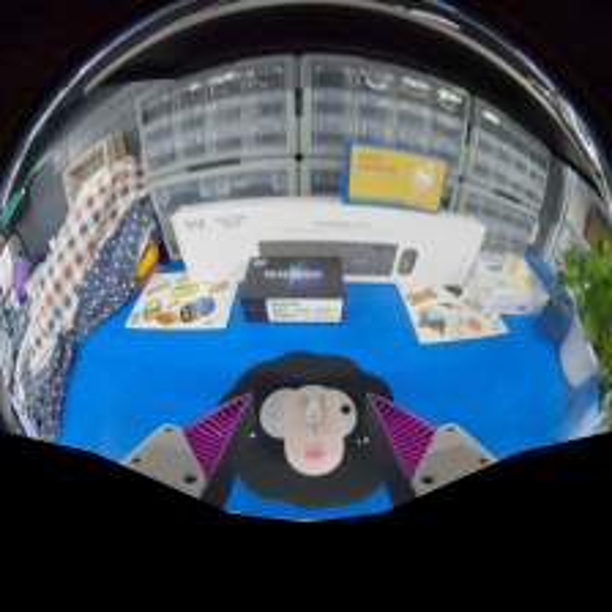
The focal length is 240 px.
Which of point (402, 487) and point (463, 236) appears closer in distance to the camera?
point (402, 487)

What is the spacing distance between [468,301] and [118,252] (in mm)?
672

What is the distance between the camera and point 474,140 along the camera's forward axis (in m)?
0.25

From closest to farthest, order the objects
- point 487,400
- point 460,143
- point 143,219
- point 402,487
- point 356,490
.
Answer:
point 402,487 → point 356,490 → point 487,400 → point 460,143 → point 143,219

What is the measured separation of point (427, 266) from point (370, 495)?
0.37 meters

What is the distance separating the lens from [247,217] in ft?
1.10

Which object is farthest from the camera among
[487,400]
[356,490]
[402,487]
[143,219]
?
[143,219]

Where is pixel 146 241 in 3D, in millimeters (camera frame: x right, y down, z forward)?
(-323, -128, 390)

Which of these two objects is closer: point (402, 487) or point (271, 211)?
point (402, 487)

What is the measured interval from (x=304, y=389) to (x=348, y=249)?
22.5 centimetres

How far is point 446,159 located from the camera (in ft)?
0.98

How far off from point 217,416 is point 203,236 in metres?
0.32

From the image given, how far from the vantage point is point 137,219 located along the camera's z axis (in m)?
0.36

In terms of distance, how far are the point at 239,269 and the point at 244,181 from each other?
152mm

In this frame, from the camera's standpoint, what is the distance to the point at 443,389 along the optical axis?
0.27 metres

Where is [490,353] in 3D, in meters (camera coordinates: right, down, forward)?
(0.303, 0.080, 0.299)

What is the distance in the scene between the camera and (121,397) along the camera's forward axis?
0.25m

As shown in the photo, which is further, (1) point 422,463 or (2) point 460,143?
(2) point 460,143

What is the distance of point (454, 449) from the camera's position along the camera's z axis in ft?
0.23

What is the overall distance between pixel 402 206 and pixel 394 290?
0.15 m

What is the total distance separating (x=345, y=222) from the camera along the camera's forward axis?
1.108 ft

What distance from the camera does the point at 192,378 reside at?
0.935 feet

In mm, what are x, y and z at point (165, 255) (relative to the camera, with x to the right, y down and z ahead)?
(-325, -115, 474)
